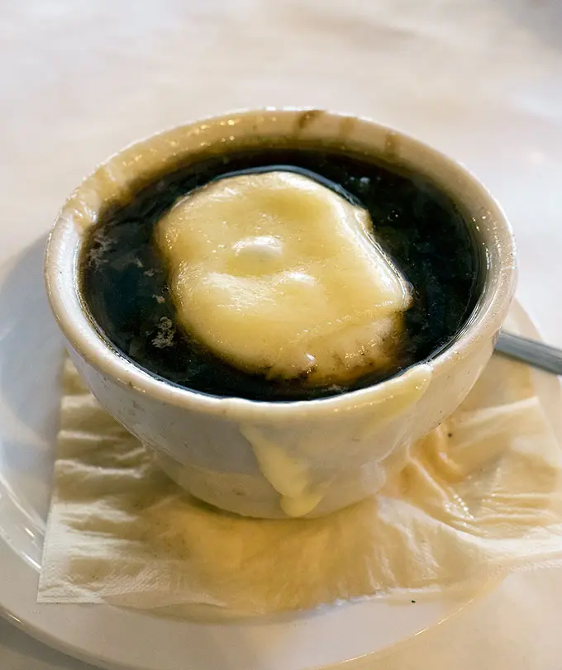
[request] gripper aperture needed for the white ceramic crock? [mm] No need to be exact. Return JSON.
[reply] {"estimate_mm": 100}
[request] The melted cheese topping at (282, 277) width? [mm] No need to be exact. Return JSON.
[reply] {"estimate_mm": 66}
[request] From where the camera stands, is the white ceramic crock or the melted cheese topping at (282, 277) closer? Return JSON.
[reply] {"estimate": "white ceramic crock"}
